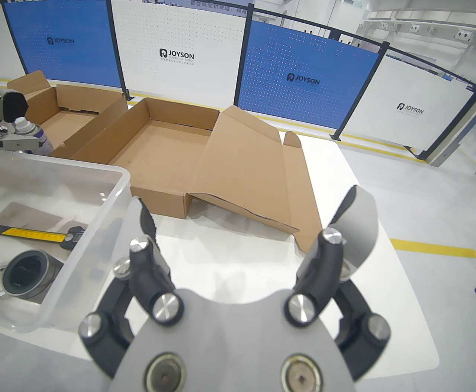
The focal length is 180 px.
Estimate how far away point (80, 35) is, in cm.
187.7
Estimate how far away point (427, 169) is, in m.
2.25
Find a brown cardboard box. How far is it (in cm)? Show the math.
Pixel: (238, 167)
Endpoints: (97, 135), (312, 189)
Span in the image = √((312 - 97)² + (189 - 135)²) = 222 px
True span ≈ 47.9 cm
Depth = focal length · true span / span in the image = 180 · 47.9 / 222 = 38.8 cm
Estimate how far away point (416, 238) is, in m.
1.38
